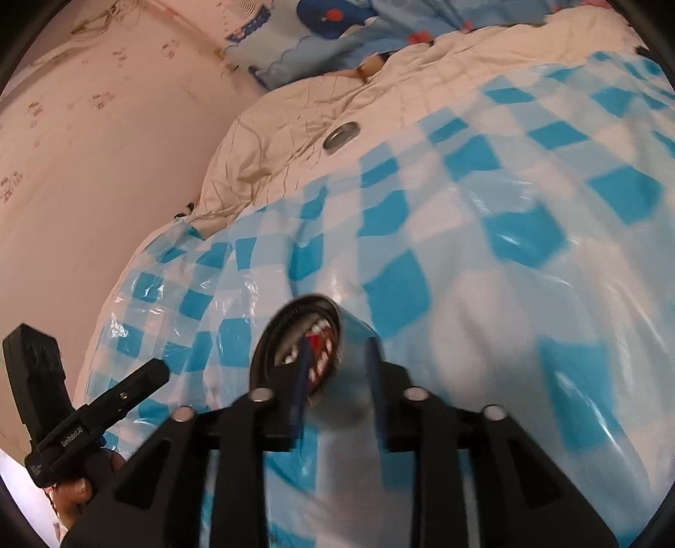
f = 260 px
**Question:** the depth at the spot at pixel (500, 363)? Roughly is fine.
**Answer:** 104 mm

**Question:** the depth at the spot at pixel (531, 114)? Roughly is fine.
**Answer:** 187 mm

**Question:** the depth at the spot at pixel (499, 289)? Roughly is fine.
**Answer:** 119 mm

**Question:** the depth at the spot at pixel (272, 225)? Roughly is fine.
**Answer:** 334 mm

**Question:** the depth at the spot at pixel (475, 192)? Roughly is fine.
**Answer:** 179 mm

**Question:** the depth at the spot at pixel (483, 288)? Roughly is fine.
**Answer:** 127 mm

